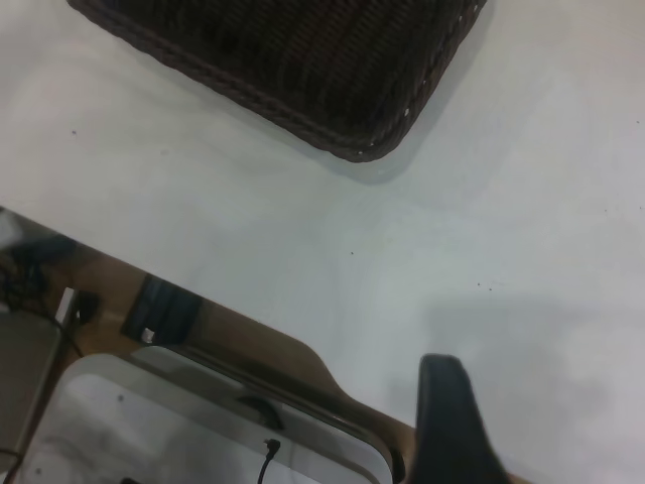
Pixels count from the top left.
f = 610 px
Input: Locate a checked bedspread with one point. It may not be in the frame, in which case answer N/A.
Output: N/A
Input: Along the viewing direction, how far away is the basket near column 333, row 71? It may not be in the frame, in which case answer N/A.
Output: The basket near column 333, row 71 sits about 50.9 centimeters away.
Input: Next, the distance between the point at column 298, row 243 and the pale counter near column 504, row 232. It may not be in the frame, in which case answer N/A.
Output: Roughly 17.1 centimeters.
